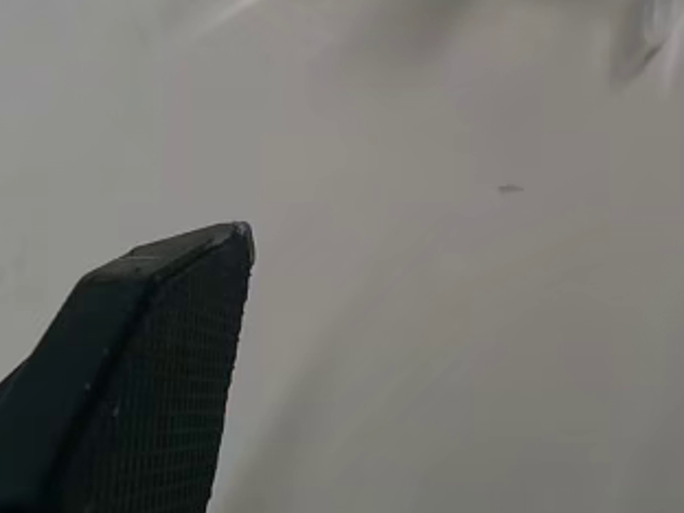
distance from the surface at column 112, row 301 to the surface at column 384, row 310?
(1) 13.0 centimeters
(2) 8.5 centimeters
(1) 13.0 centimeters
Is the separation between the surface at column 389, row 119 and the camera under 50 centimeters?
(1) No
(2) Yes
(2) Yes
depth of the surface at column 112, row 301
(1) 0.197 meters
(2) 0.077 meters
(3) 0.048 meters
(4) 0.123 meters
(2) 0.077 meters
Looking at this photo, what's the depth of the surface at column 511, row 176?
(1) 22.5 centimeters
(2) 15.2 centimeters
(1) 22.5 centimeters
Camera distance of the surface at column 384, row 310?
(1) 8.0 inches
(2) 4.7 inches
(1) 8.0 inches
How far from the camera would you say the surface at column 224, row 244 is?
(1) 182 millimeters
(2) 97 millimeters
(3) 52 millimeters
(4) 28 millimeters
(2) 97 millimeters
